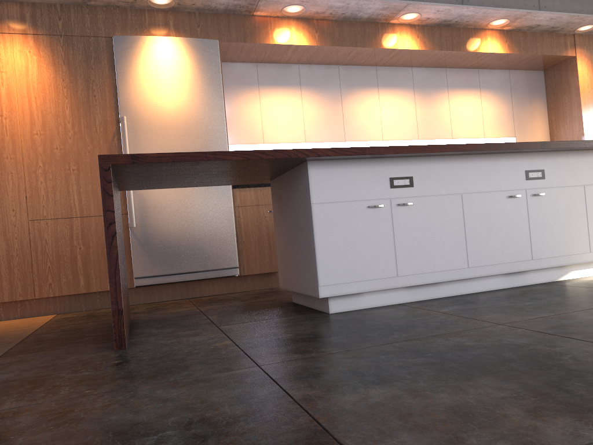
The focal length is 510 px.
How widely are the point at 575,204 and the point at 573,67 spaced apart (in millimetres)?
3709

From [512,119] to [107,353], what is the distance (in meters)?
5.97

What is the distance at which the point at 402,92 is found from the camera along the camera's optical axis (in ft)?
20.4

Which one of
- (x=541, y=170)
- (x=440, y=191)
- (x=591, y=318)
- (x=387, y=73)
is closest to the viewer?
(x=591, y=318)

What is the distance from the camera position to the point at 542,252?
3524 mm

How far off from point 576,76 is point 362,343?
5.83 metres

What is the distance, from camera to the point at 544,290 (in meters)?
3.24

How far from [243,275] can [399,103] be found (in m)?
2.89

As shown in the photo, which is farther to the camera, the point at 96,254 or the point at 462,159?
the point at 96,254

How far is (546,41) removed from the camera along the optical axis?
248 inches

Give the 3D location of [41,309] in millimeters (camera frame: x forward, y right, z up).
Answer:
(4437, -2391, -652)

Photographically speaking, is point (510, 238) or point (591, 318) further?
point (510, 238)

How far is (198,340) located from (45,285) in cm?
254

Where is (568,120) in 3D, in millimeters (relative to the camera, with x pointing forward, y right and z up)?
(6637, 3235, 1461)

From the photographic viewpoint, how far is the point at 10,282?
14.2 ft

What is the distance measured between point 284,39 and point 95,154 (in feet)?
7.09

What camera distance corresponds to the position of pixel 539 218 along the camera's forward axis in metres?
3.53

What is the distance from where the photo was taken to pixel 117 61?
4.62 m

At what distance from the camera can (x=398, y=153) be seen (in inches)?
120

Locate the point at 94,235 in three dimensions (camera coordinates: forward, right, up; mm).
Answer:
(4544, -1982, -16)

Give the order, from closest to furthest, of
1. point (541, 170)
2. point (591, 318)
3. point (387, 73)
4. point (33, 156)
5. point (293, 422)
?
1. point (293, 422)
2. point (591, 318)
3. point (541, 170)
4. point (33, 156)
5. point (387, 73)

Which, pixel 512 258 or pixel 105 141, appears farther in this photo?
pixel 105 141

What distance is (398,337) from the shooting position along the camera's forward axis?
7.23ft
